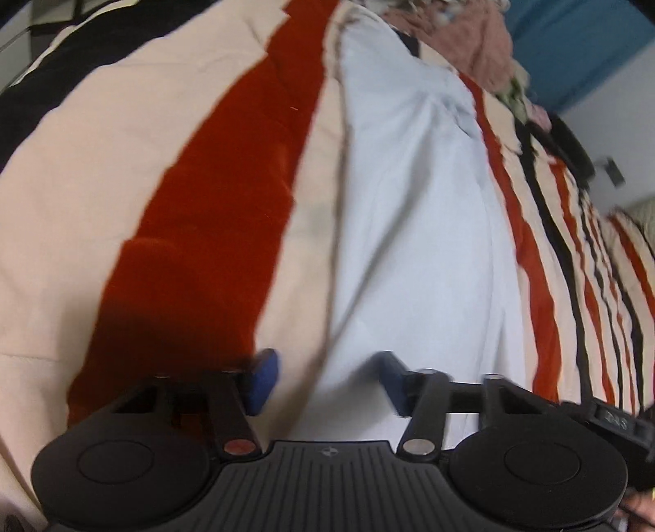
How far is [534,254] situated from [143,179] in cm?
46.4

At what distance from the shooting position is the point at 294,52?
259 millimetres

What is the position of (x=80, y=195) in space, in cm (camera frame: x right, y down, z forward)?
(-13.3, -4.8, 11.6)

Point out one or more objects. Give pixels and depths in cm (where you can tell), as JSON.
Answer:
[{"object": "long pale blue garment", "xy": [414, 228]}, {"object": "bed cover", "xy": [102, 196], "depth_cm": 12.4}]

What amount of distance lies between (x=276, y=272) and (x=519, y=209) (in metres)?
0.41

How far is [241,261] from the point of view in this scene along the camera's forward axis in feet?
0.52

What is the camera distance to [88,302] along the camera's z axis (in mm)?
112

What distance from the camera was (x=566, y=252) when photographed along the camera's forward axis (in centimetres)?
48.3

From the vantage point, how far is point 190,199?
0.15 metres

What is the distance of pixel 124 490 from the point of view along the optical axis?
39mm

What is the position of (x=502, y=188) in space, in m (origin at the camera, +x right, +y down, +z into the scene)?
(0.259, -0.146, 0.388)

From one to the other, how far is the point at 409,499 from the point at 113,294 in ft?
0.48

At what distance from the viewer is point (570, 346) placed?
0.36 metres

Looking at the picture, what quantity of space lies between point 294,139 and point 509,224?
0.30m

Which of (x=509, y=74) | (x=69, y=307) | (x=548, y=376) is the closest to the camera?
(x=69, y=307)

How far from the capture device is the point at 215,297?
0.479 feet

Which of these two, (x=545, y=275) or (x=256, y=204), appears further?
(x=545, y=275)

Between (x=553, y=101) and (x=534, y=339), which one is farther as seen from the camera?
(x=553, y=101)
